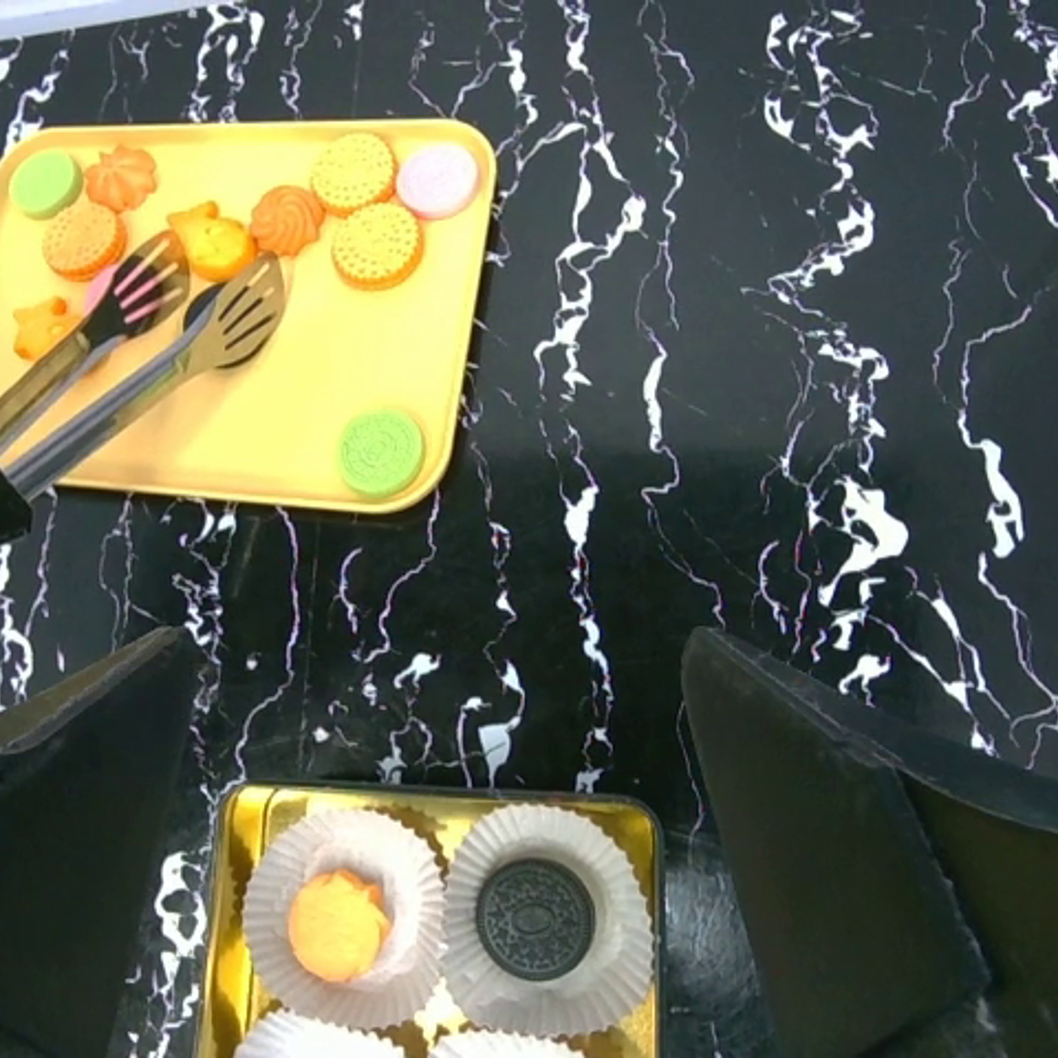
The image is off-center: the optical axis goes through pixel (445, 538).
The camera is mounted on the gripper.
<question>With the camera at the origin and axes x right, y up, z backward, what are the coordinates of the round orange cookie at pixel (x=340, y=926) in mm?</question>
<answer>(-42, -157, -348)</answer>
